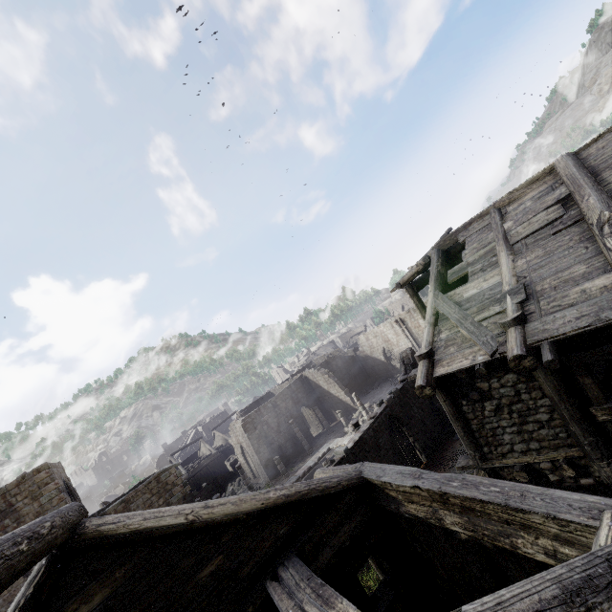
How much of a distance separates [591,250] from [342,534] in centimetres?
779

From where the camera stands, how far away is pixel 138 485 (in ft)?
77.0

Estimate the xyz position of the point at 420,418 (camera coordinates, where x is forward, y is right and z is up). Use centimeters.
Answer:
(1906, 712, -700)

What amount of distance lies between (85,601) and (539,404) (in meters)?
9.17

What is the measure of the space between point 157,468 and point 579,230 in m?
85.3

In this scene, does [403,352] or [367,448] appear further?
[403,352]

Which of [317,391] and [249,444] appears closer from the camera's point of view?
[249,444]

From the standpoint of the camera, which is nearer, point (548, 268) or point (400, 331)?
point (548, 268)

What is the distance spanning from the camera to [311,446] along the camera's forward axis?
34.8 m

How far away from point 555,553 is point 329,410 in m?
36.0

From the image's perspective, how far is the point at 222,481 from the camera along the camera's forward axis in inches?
1496

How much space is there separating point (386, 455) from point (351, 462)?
2539mm

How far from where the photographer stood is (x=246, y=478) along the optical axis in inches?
1096

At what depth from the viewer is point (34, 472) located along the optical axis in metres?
18.1

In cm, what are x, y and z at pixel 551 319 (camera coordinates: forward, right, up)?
(635, 509, -29)

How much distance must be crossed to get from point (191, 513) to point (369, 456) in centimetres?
1294

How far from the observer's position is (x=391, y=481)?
5434 mm

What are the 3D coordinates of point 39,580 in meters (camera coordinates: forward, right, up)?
(4.00, -3.48, -3.59)

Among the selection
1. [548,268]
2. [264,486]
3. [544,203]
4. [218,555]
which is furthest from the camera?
[264,486]

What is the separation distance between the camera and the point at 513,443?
25.6 feet

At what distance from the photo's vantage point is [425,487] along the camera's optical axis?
4.75 meters

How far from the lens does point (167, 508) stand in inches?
197

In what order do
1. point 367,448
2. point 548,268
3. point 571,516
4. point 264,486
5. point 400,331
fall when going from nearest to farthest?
1. point 571,516
2. point 548,268
3. point 367,448
4. point 264,486
5. point 400,331
